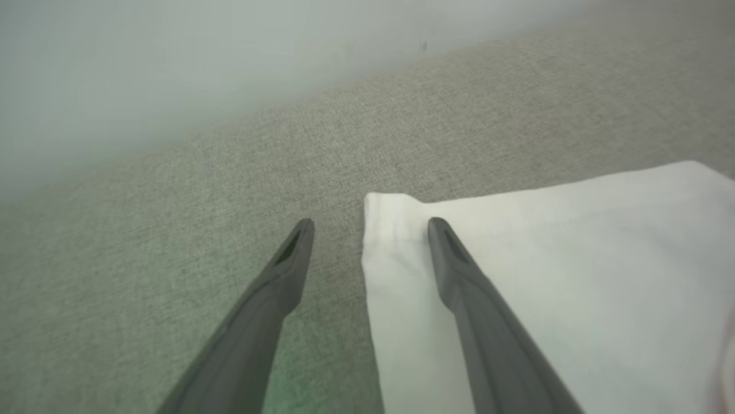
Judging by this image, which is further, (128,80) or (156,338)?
(128,80)

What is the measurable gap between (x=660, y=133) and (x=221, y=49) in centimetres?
31.7

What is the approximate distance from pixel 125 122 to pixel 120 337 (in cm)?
25.2

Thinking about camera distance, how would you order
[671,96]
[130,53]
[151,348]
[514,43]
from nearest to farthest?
[151,348], [671,96], [514,43], [130,53]

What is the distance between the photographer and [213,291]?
0.103 metres

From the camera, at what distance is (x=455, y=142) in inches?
5.32

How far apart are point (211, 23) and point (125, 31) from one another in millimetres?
63

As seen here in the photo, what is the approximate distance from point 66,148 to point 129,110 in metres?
0.075

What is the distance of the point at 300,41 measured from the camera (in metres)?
0.261

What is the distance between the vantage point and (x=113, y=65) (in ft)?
0.712

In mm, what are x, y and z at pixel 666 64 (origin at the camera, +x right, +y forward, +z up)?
(202, 173, 103)

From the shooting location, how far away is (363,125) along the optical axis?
149 millimetres

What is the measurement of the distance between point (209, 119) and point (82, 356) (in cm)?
25.5

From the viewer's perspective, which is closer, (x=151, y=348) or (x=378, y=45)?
(x=151, y=348)

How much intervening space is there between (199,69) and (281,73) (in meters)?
0.073

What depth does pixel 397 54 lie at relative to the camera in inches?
12.26

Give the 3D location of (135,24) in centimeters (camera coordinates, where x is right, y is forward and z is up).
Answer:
(-17.7, 20.2, 14.8)

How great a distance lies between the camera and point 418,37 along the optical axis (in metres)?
0.303

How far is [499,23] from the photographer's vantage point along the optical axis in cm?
32.7

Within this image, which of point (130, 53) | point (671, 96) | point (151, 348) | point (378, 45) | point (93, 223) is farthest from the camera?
point (378, 45)

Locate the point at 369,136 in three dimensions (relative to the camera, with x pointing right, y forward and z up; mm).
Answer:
(2, 144, 42)

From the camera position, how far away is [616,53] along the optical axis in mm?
181

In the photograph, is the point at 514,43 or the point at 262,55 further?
the point at 262,55
